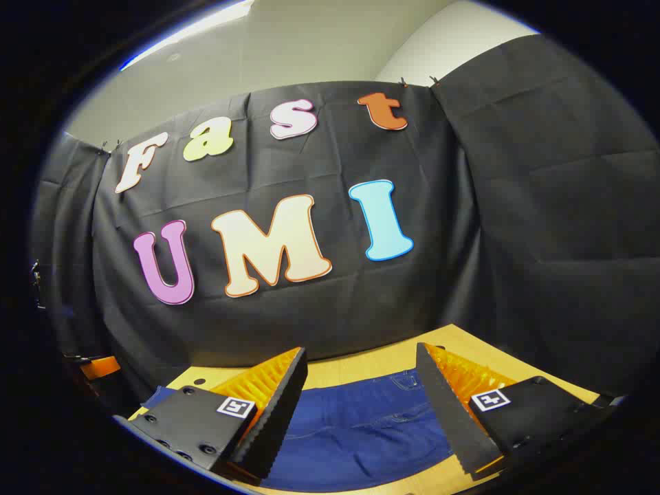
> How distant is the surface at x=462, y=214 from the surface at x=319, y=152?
approx. 67.6 cm
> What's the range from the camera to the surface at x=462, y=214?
approx. 83.7 cm
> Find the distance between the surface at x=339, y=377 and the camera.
approx. 54.9 cm
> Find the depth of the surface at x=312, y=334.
approx. 73.6 cm
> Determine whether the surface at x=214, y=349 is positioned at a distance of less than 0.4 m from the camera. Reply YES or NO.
NO
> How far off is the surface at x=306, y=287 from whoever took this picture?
approx. 74.2 cm
